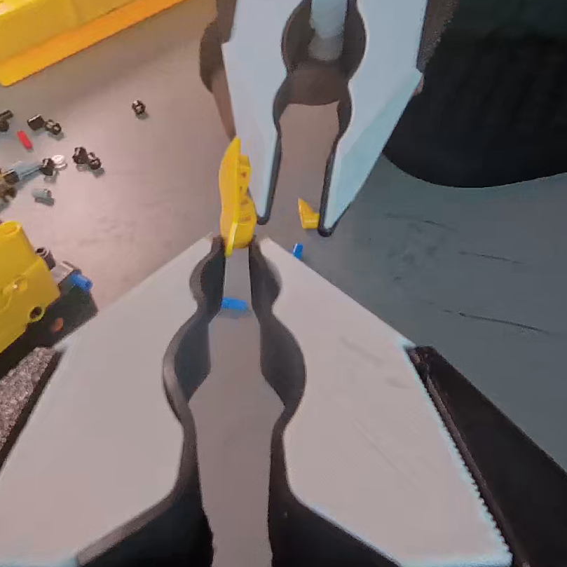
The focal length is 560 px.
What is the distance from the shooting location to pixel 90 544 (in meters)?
0.063

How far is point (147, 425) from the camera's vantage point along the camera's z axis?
8.0cm

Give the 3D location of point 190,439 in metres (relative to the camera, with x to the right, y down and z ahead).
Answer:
(-0.013, 0.022, 0.078)

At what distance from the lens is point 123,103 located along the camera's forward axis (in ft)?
1.180

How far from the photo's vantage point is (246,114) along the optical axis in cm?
19.8

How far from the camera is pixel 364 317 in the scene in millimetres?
106

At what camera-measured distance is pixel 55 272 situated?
22.4 cm

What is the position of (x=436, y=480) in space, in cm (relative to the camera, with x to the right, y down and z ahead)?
(2.0, 2.6, 7.4)

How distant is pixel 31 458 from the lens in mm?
73

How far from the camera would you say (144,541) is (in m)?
0.065

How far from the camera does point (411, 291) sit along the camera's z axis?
25.9 cm
